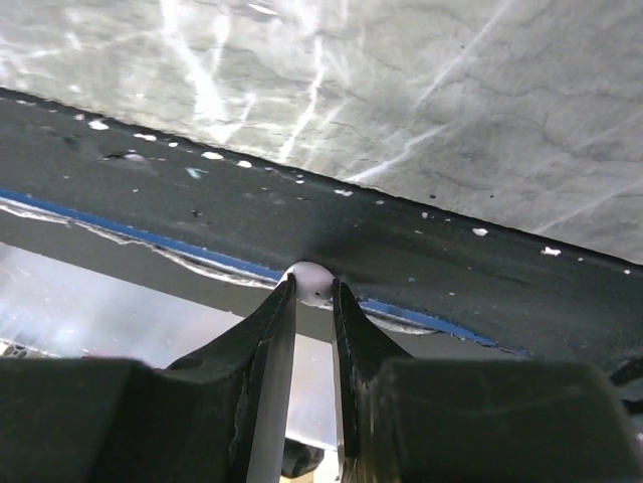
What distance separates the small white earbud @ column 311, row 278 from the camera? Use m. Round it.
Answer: around 0.15 meters
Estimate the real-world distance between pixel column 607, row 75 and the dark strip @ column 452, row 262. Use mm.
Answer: around 69 millimeters
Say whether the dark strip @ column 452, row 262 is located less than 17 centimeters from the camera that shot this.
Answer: yes
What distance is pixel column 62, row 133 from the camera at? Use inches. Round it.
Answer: around 5 inches
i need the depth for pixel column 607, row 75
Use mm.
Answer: around 72 millimeters
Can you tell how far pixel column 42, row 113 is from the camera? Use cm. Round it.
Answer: around 13 centimeters
